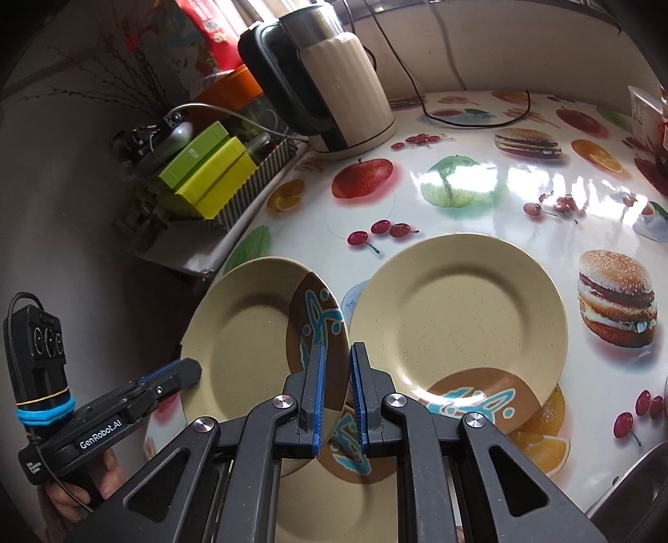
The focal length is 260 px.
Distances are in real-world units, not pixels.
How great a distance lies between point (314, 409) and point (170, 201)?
1.833 feet

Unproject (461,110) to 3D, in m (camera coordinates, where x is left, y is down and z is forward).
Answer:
(-0.205, -0.278, 0.306)

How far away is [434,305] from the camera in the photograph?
0.170 metres

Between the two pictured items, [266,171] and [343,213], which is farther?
[266,171]

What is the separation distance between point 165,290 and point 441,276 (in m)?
1.072

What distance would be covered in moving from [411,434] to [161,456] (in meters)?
0.071

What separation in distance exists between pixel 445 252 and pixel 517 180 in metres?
0.133

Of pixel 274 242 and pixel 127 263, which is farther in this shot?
pixel 127 263

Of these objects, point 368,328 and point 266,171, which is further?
point 266,171

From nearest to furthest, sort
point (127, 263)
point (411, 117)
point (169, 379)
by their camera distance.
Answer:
1. point (169, 379)
2. point (411, 117)
3. point (127, 263)

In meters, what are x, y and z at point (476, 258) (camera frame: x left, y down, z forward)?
(-0.104, -0.018, 0.166)

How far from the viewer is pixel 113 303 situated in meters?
0.722

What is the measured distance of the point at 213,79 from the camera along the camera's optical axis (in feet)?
1.159

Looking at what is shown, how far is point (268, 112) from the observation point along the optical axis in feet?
1.487

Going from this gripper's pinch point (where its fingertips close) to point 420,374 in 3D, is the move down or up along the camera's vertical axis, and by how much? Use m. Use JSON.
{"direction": "down", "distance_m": 0.021}

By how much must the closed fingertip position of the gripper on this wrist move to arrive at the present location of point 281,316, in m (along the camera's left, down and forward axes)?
(0.033, -0.016, 0.027)

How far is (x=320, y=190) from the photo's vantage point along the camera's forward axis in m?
0.329

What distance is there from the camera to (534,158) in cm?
19.8

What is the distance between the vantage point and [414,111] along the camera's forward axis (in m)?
0.360

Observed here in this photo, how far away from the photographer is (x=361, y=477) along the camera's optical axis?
0.428 ft

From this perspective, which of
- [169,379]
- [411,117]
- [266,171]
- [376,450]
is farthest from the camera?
[266,171]

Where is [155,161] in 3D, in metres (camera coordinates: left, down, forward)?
(0.337, -0.230, 0.357)

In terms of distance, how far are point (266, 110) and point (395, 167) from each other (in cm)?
35.6

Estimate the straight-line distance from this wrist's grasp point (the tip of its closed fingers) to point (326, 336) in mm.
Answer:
11

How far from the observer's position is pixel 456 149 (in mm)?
259

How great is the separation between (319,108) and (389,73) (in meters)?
0.266

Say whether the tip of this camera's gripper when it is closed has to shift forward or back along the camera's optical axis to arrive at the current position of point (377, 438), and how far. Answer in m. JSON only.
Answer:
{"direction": "back", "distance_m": 0.064}
